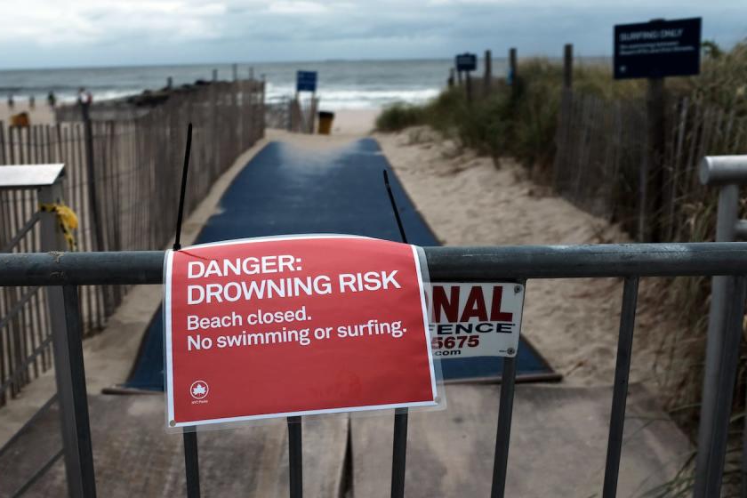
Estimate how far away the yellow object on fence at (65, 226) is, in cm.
329.5
